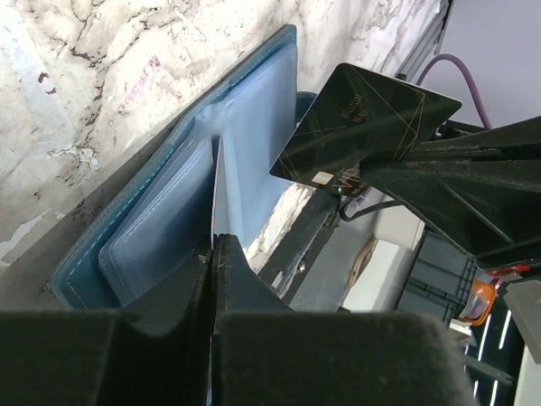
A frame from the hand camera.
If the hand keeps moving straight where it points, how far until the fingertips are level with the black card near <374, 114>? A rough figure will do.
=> 0.05 m
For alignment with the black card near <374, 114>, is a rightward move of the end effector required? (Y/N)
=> Y
